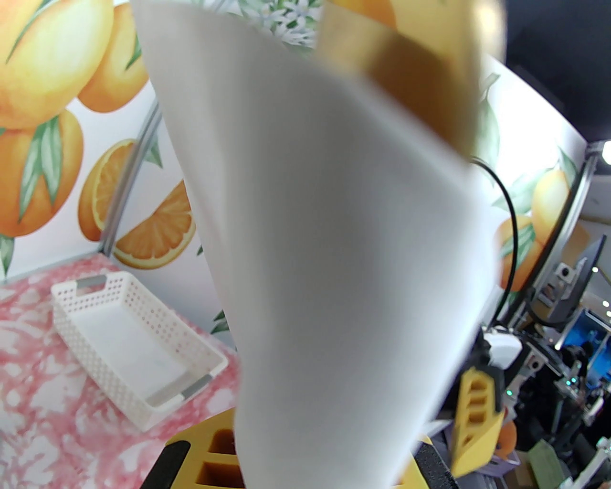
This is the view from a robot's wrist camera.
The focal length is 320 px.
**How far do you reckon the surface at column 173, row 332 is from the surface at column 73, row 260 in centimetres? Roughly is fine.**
35 centimetres

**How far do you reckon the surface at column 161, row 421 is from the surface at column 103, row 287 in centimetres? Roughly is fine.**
29 centimetres

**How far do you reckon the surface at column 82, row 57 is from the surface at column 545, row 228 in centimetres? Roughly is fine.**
106 centimetres

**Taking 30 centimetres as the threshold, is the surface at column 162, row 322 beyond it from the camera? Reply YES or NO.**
YES

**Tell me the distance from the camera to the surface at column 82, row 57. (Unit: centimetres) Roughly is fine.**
39 centimetres

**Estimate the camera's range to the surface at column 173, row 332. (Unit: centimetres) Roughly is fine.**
58 centimetres

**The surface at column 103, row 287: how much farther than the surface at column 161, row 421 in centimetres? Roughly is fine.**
13 centimetres

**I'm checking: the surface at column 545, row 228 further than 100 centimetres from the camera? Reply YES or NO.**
NO

